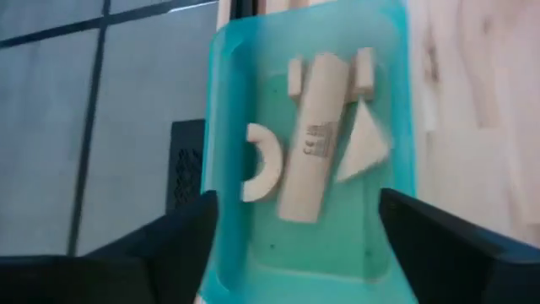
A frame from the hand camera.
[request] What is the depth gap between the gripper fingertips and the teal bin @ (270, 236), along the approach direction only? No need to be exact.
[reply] approx. 9 cm
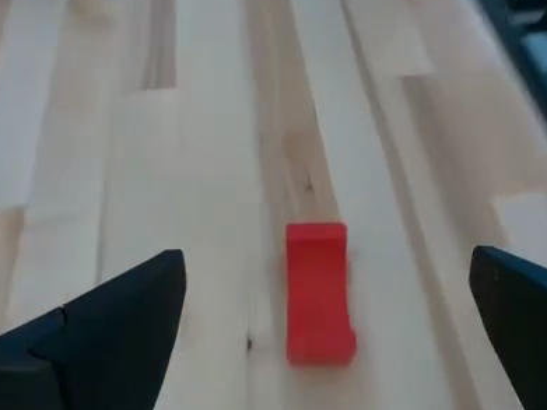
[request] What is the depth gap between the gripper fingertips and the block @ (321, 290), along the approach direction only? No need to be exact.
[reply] approx. 9 cm
